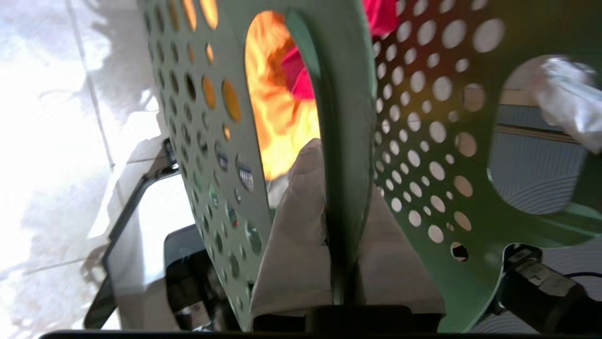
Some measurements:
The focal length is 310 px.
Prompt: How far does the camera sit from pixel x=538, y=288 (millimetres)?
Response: 380 mm

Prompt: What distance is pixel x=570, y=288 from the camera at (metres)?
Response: 0.360 m

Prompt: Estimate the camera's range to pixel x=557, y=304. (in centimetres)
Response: 35.3 cm

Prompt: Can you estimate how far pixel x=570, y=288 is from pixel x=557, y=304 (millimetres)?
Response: 28 mm

